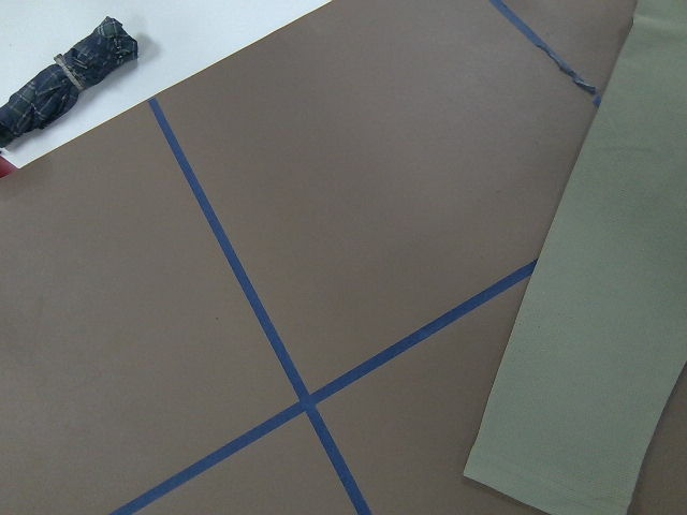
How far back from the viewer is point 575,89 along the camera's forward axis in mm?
518

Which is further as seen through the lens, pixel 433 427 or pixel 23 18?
pixel 23 18

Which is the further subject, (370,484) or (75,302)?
(75,302)

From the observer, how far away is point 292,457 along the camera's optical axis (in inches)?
16.63

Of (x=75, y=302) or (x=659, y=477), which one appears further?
(x=75, y=302)

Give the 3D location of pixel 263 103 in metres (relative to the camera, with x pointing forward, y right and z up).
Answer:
(0.562, -0.091, 0.177)

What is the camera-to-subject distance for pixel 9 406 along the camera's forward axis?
1.543 ft

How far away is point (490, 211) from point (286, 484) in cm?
30.7

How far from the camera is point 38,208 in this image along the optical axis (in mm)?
549

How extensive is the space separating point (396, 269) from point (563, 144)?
212 millimetres

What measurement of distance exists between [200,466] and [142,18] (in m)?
0.682

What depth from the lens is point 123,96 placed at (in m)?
0.721

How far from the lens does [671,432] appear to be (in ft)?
1.295

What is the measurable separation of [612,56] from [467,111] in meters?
0.165

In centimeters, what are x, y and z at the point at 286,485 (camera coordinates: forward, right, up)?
(41.5, -4.8, -18.7)

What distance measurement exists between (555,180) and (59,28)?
77.8 cm

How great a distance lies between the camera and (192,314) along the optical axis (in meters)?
0.480

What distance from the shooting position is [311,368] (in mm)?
448

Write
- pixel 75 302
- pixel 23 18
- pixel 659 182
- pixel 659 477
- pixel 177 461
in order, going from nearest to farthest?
1. pixel 659 477
2. pixel 177 461
3. pixel 659 182
4. pixel 75 302
5. pixel 23 18

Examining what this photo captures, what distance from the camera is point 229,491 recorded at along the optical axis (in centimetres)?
41.9

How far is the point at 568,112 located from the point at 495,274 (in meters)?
0.194

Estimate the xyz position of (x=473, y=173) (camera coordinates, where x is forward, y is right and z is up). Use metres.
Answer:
(0.498, 0.129, 0.087)

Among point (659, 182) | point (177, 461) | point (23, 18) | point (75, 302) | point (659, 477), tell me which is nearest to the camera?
point (659, 477)
